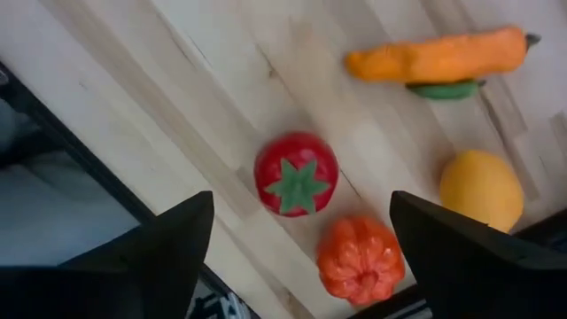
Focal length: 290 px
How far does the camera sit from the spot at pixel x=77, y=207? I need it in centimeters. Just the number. 29.6
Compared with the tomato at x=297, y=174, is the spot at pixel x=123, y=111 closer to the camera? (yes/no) no
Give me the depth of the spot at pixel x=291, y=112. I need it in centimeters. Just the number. 25.1
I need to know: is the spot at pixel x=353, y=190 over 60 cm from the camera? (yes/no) no
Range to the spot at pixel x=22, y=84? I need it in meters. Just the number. 0.252
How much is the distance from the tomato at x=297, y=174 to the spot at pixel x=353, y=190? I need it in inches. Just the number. 3.6
